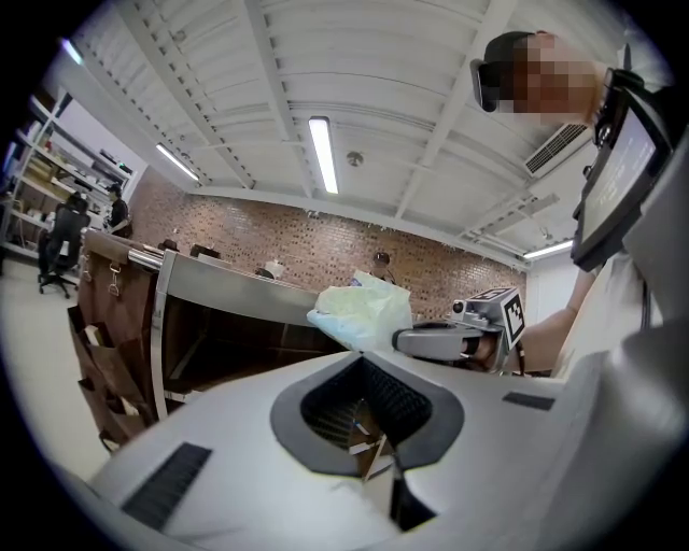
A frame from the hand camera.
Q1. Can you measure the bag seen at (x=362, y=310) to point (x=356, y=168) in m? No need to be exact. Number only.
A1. 2.5

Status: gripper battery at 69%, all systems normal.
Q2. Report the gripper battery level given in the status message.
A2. The gripper battery is at 69%.

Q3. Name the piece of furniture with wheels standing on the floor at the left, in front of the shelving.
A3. A black office chair

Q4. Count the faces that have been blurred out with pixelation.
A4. One face

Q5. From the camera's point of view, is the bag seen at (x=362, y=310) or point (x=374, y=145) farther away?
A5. point (x=374, y=145)

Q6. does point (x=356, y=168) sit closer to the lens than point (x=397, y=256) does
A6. yes

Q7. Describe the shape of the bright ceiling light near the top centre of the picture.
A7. It is a long, narrow rectangle.

